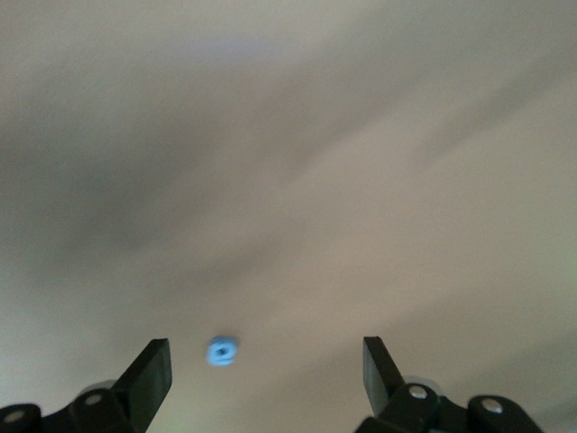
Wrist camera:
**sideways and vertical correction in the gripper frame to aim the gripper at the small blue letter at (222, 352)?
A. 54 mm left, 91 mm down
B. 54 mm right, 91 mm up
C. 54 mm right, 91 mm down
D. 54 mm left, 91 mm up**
A. 54 mm left, 91 mm down

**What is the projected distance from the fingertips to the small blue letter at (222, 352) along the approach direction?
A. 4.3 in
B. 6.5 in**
B. 6.5 in

